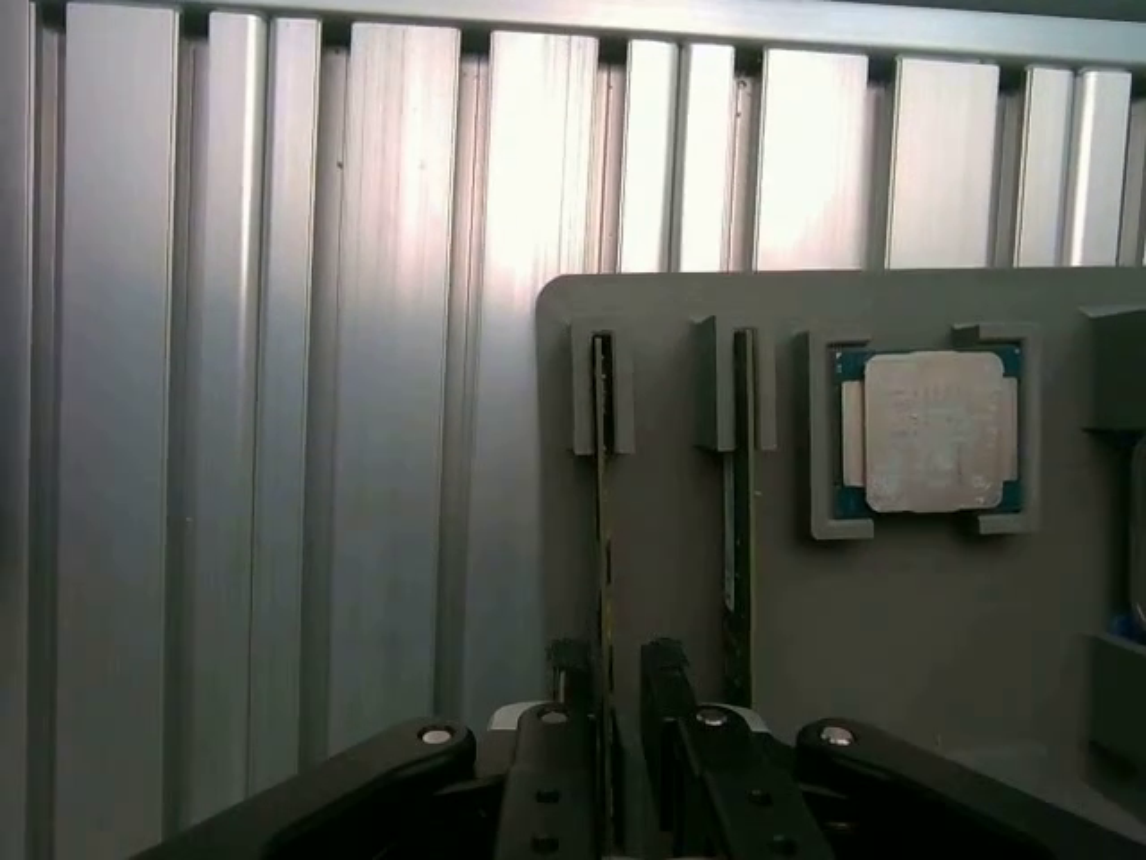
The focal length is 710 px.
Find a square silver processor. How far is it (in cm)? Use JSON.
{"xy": [940, 429], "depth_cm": 18.9}
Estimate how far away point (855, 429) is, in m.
0.190
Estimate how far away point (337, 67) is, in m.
0.204
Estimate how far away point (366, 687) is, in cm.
20.7
